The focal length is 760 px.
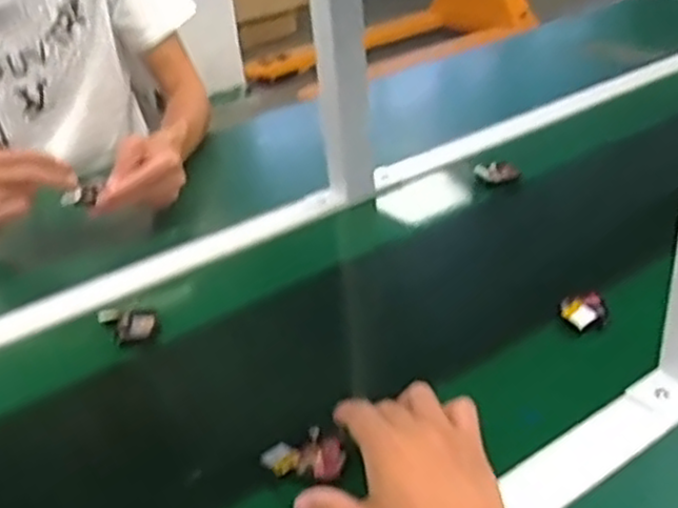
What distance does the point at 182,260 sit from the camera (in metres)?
0.819

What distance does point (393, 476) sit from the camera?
1.474 feet

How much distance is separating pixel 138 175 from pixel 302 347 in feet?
1.870

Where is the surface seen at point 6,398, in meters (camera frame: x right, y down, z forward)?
(-0.309, 0.134, 0.708)

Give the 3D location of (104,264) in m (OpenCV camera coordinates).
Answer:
(-0.272, 0.012, 0.882)

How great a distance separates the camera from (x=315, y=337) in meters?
1.287

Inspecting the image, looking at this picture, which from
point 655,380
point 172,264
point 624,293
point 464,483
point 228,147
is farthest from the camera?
point 228,147

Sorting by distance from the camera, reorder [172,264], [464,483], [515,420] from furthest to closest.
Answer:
1. [172,264]
2. [515,420]
3. [464,483]

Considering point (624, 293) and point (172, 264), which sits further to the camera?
point (172, 264)

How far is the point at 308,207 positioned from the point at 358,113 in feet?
0.383

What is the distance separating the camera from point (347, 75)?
0.789 metres

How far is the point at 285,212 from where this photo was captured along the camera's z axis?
2.731ft

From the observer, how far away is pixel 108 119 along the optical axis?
102.9 cm

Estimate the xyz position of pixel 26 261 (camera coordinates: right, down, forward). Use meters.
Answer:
(-0.378, 0.009, 0.919)

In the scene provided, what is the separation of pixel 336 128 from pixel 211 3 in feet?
6.186

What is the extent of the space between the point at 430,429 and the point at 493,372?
0.809ft

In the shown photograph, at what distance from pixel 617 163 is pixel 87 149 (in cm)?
66.6

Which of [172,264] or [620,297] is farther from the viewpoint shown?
[172,264]

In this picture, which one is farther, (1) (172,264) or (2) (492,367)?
(1) (172,264)

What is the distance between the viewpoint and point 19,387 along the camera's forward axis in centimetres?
71.5

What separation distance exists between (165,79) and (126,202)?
0.290m

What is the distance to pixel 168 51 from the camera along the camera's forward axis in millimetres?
1024

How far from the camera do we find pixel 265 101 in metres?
2.639
